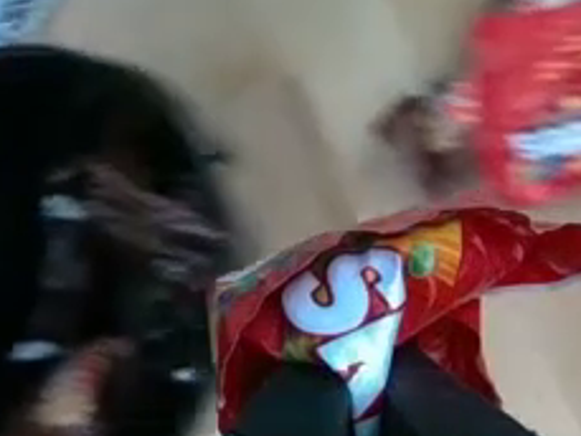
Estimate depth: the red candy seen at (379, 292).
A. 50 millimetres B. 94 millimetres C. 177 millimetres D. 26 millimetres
B. 94 millimetres
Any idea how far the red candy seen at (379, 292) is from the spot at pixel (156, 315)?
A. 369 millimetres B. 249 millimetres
B. 249 millimetres
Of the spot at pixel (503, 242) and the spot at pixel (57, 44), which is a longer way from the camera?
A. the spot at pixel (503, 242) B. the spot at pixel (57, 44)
B. the spot at pixel (57, 44)
